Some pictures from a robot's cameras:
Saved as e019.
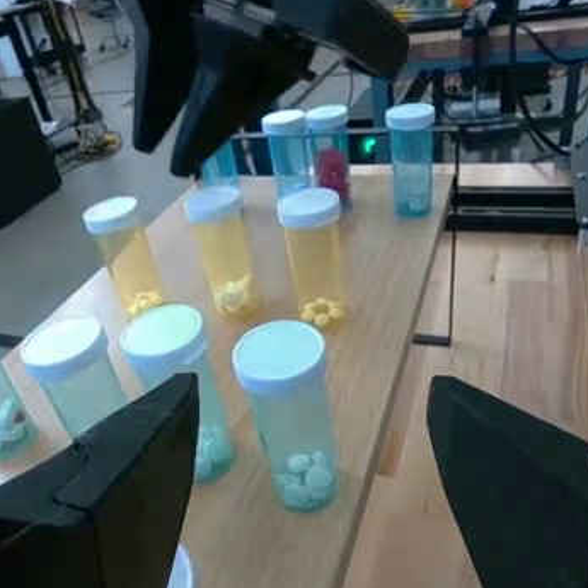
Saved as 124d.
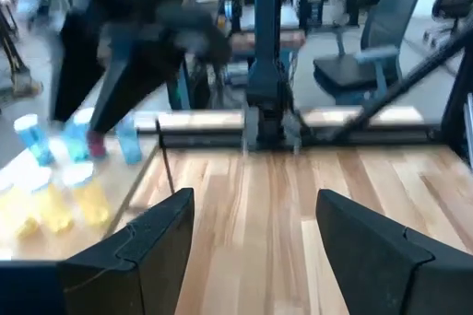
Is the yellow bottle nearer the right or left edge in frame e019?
left
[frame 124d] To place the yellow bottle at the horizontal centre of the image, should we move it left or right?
right
